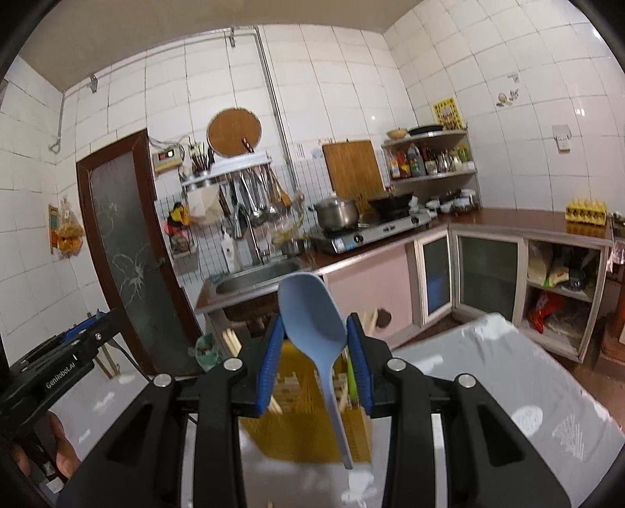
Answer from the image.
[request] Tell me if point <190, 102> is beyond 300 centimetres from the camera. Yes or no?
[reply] no
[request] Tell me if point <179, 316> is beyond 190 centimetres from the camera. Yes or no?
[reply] no
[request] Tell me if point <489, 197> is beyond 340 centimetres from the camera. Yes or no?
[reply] no
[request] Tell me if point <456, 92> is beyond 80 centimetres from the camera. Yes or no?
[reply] yes
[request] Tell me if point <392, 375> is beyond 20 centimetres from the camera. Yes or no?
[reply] no
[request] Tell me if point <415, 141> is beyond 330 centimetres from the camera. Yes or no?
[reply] no
